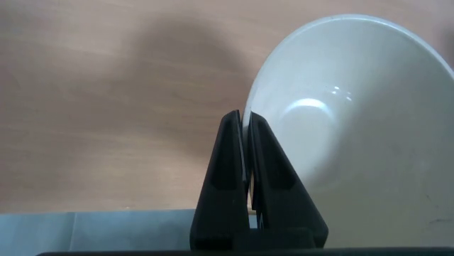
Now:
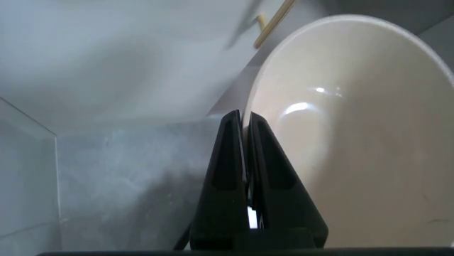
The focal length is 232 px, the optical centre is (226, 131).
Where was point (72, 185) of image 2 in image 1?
[78, 242]
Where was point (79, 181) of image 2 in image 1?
[84, 239]
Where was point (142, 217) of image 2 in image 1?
out of view
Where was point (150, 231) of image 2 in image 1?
out of view
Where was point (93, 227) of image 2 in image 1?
out of view
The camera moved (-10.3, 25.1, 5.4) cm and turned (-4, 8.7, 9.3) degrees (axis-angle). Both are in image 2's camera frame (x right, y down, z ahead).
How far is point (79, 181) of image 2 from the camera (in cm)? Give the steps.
Same point in image 1: (84, 239)
Lens distortion: small
Without the rotation = (84, 239) rotated by (4, -8.7, -9.3) degrees = (57, 256)
Parallax in y = 256 - 181 = 75 px
Pixels from centre = 256 - 131 = 125 px
Depth = (focal length · move down - pixels from centre · move ahead) / parallax = (232 · 25.1 - 125 · 5.4) / 75 = (5823.2 - 675) / 75 = 5148.2 / 75 = 68.6 cm
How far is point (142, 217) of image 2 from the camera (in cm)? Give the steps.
Same point in image 1: out of view, so can't triangulate
Estimated depth ≈ 71.9 cm
